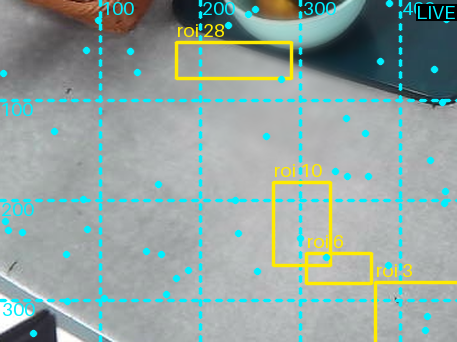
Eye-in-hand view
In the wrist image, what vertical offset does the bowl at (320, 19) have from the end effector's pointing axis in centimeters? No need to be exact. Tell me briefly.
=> Looks like 4 cm up.
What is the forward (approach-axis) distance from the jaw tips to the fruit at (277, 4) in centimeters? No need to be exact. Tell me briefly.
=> 35 cm more.
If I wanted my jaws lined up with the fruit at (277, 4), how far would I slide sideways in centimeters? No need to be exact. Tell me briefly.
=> 1 cm to the right, more or less.
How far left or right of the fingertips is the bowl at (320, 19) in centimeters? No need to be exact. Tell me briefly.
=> That's 4 cm to the right.
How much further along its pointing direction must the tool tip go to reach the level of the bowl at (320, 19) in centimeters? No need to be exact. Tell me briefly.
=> 30 cm ahead.
